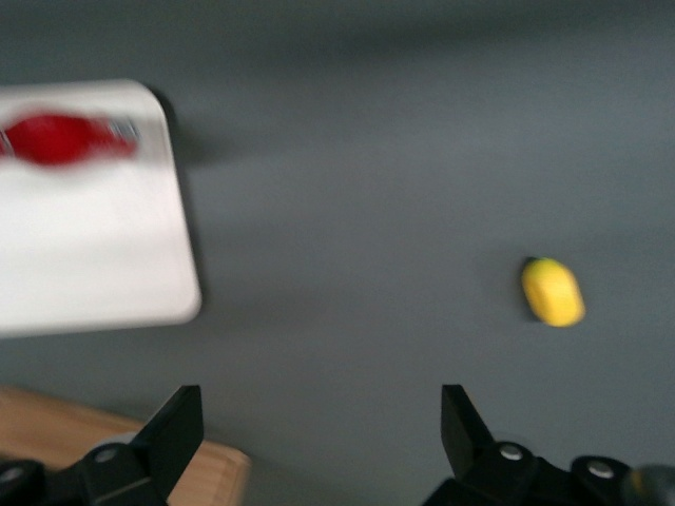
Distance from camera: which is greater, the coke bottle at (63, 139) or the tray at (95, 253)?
The more distant is the tray.
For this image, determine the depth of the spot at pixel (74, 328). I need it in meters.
Approximately 0.490 meters.
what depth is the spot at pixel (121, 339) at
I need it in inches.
Somewhere near 19.5 inches.
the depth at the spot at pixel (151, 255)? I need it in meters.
It's 0.463 meters away.
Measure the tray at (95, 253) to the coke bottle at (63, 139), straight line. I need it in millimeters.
195 millimeters
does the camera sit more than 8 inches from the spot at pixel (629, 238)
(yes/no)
Yes.
